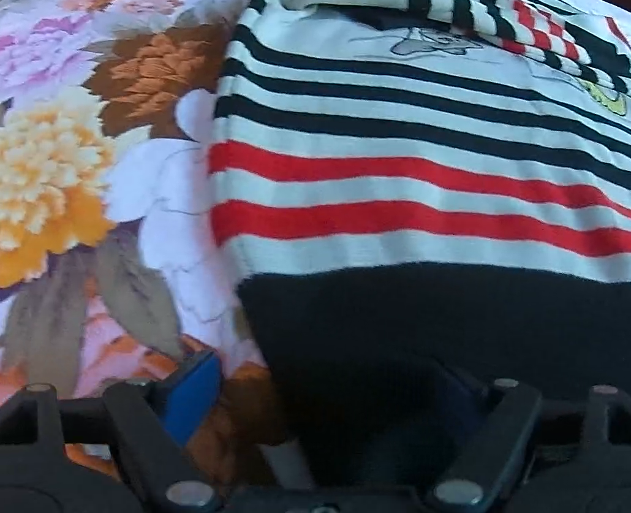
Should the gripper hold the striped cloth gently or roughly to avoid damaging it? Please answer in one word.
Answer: Gently
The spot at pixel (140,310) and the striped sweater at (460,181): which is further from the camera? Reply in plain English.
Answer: That would be the striped sweater at (460,181).
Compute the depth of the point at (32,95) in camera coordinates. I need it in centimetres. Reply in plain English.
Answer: I'd say 21.1 centimetres.
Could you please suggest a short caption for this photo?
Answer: Striped garment on floral fabric
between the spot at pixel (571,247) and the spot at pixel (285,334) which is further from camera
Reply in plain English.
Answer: The spot at pixel (571,247), it's more distant.
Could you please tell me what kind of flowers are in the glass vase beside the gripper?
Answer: There is no glass vase in view; the flowers are a pattern printed on the fabric.
